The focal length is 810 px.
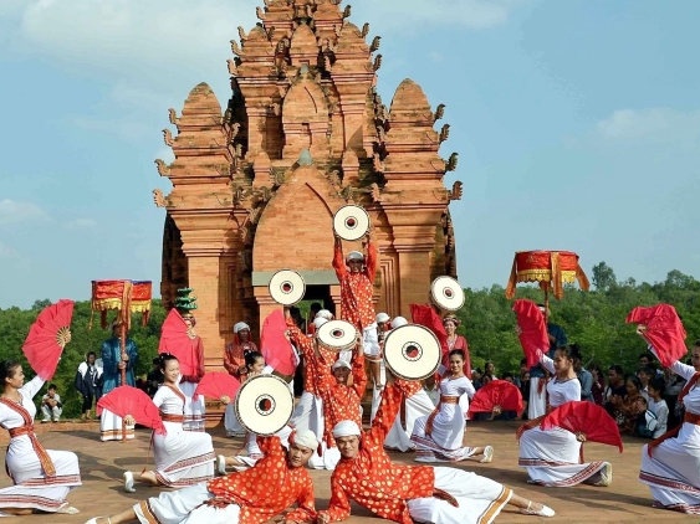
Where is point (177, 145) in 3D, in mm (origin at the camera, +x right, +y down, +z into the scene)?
(-3443, -2316, 16195)

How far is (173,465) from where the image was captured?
25.1 ft

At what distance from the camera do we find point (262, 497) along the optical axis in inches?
233

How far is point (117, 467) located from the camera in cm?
941

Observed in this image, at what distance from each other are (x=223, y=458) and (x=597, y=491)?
355 cm

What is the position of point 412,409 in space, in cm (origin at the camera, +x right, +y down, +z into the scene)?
(76, 180, 995)

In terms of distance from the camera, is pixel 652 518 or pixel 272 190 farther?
pixel 272 190

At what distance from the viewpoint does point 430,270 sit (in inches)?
633

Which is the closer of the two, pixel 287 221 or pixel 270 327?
pixel 270 327

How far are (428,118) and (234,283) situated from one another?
5.06 metres

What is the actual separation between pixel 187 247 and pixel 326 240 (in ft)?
9.24

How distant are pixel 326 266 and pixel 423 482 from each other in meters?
9.38

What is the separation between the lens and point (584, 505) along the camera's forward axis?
269 inches

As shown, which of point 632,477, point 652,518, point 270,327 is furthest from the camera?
point 270,327

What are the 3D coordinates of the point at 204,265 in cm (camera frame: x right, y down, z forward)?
(-284, 6, 1588)

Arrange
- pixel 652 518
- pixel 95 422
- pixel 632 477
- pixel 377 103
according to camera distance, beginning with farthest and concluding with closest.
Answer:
pixel 377 103, pixel 95 422, pixel 632 477, pixel 652 518

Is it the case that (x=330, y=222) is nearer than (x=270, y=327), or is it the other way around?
(x=270, y=327)

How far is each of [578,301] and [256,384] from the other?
2976 inches

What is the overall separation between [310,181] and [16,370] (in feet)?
29.6

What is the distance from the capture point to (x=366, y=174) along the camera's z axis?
54.0 ft

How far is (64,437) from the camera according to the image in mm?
12493

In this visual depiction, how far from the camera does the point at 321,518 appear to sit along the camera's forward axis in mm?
5909

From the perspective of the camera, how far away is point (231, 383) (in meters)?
9.28
